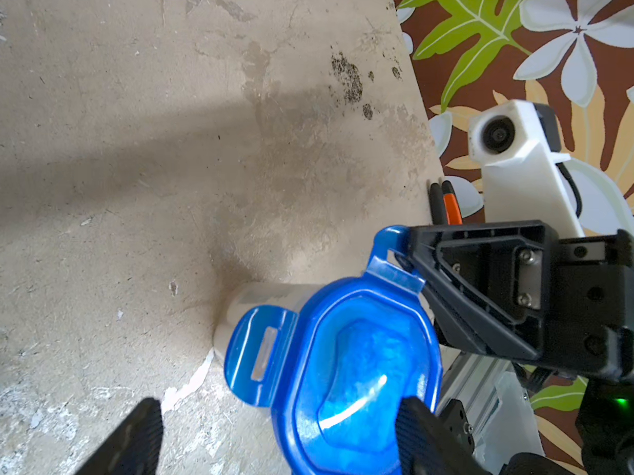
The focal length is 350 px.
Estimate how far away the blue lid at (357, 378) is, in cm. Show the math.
Physical size ≈ 8.6 cm
Edges: (274, 429), (434, 332)
Size in pixels = √((434 - 274)² + (429 - 332)²) = 187 px
Depth = focal length · physical size / size in pixels = 350 · 8.6 / 187 = 16.1 cm
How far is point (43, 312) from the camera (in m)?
0.202
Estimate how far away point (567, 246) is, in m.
0.181
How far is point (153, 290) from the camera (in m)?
0.242
